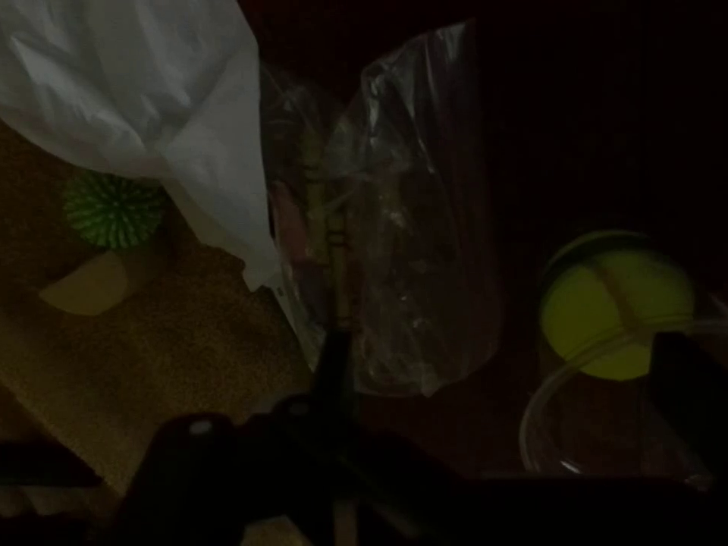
how far apart pixel (410, 302) and pixel (164, 369)
(Unit: centimeters) Return JSON.
=> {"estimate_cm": 16.1}
Which one is more distant from the lens: pixel (406, 280) or pixel (164, 369)? Return JSON.
=> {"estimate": "pixel (164, 369)"}
Which is the far one, pixel (410, 302) or pixel (458, 392)? Return JSON.
=> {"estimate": "pixel (458, 392)"}
Depth of pixel (449, 45) from the viewer in centimeters? Return JSON.
=> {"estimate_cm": 20.5}
Quick sanity check: pixel (7, 183) more than 10cm out from the camera? Return JSON.
=> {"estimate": true}
What's the distance from my viewpoint to pixel (425, 132) in centimeters? Return JSON.
=> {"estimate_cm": 21.3}
distance pixel (406, 280) and pixel (7, 183)
(Unit: centimeters) Return JSON.
=> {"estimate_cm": 18.6}
need distance pixel (449, 45) to pixel (425, 132)
(Unit: centimeters) Return JSON.
=> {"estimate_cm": 3.2}
